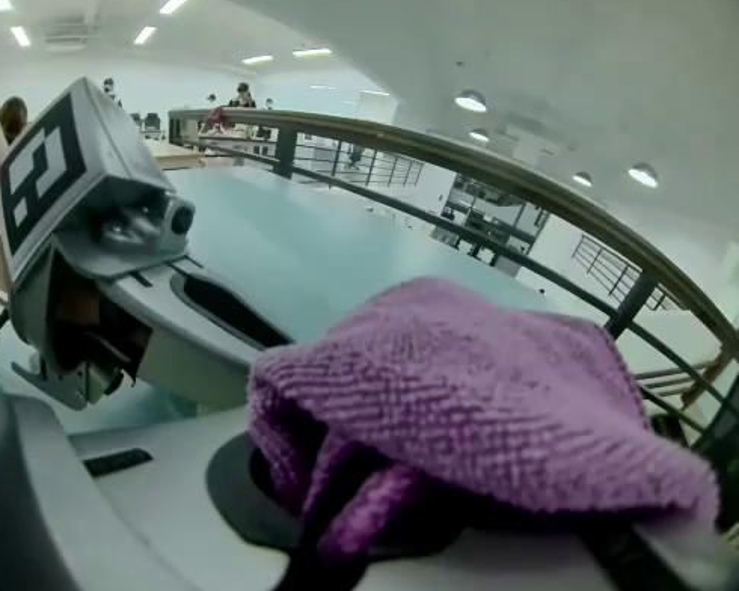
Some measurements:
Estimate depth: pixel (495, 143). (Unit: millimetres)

4489 mm

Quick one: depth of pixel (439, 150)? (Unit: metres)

0.570 m

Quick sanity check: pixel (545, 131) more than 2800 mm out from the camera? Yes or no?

yes

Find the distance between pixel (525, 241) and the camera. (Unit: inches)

232.9 in

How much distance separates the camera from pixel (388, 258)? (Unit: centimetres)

44.2 cm

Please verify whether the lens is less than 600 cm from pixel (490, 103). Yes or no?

yes

